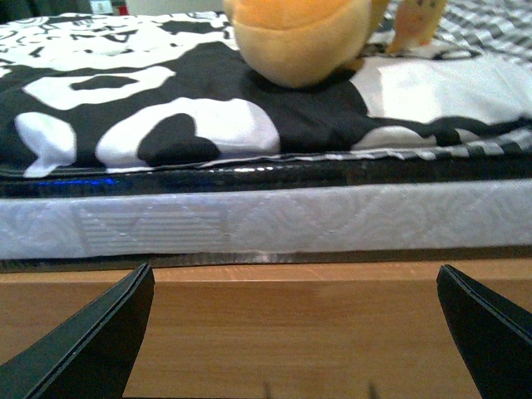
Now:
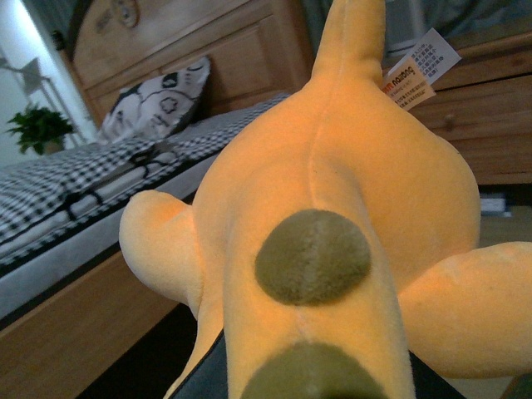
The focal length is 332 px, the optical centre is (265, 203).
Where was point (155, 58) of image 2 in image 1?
out of view
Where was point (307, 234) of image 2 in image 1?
moved
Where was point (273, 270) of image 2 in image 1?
moved
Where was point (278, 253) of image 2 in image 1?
moved
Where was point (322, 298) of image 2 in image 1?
moved
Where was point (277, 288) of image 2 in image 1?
moved
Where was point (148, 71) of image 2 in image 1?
out of view
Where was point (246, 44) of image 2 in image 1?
out of view
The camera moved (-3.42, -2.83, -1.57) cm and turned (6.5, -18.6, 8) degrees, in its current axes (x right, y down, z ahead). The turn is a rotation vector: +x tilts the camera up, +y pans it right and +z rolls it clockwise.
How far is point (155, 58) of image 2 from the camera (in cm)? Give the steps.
Same point in image 1: out of view, so can't triangulate
Depth: about 148.6 cm
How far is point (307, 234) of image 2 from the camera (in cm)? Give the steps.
Same point in image 1: it moved, so can't triangulate
Depth: about 6.2 cm
